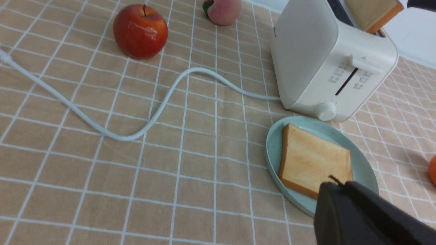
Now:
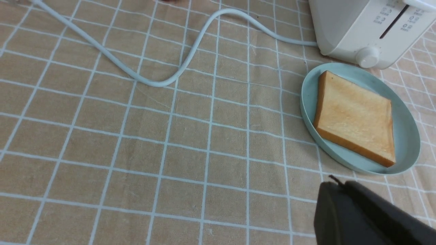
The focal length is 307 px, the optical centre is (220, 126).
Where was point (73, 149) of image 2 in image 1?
[33, 207]
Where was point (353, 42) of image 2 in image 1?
[311, 97]
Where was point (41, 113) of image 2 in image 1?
[2, 170]
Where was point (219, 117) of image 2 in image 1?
[187, 169]
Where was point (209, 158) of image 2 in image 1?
[176, 212]
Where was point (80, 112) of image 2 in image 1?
[44, 168]
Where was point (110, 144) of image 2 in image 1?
[73, 200]
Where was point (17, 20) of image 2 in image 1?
out of view
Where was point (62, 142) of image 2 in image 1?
[22, 200]
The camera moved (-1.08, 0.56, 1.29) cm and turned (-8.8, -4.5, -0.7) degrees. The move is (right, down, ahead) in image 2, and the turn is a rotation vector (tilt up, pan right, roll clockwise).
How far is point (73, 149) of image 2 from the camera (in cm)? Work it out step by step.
Same point in image 1: (33, 207)
Lens distortion: small
Corrected for the turn = (33, 207) rotated by (8.8, 4.5, 0.7) degrees = (68, 154)
Parallax in x = 68 - 73 = -5 px, too small to triangulate
Estimated depth ~ 29.7 cm
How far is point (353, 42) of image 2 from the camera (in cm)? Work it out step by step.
Same point in image 1: (311, 97)
Lens distortion: small
Corrected for the turn = (311, 97) rotated by (8.8, 4.5, 0.7) degrees = (342, 48)
Parallax in x = 342 - 353 = -11 px
Pixels from centre = 342 - 220 = 122 px
Depth = (focal length * move right - pixels from centre * move ahead) / parallax = (307 * (-1.08) - 122 * 1.29) / (-11) = (-331.56 - 157.38) / (-11) = -488.94 / (-11) = 44.4 cm
